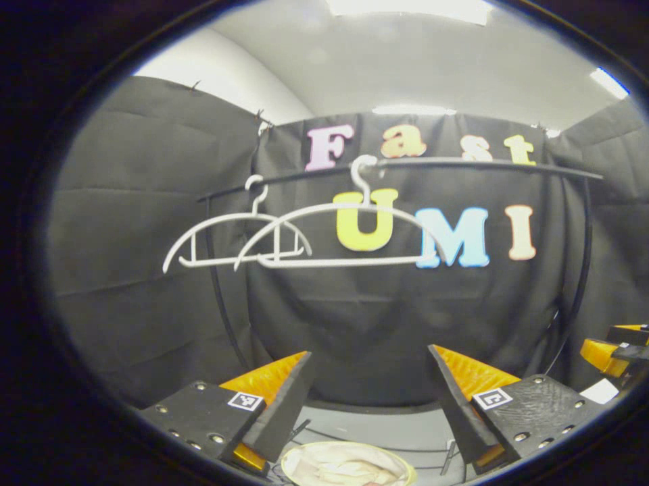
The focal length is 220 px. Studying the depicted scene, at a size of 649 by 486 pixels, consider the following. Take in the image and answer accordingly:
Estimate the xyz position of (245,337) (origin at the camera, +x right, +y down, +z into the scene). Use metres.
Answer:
(-0.472, 0.587, 1.059)

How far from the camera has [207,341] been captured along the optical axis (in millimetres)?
874

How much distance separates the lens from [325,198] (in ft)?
3.394

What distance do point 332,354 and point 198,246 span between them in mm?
894

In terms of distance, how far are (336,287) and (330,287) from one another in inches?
1.11

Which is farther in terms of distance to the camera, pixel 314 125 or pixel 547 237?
pixel 314 125

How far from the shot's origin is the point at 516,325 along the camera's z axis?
0.641 m

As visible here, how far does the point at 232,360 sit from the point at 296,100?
2.882 m

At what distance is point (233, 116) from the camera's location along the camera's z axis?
3.667 feet

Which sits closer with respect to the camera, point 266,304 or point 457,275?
point 457,275

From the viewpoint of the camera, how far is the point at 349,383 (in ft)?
2.971

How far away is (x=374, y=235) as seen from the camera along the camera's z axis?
3.042 ft

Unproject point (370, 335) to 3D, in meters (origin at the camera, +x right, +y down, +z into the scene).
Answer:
(0.194, 0.484, 0.886)

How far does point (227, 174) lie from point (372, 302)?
1.101 metres

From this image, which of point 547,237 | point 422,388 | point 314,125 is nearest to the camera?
point 547,237

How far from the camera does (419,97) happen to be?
172.6cm

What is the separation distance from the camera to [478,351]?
0.703 m
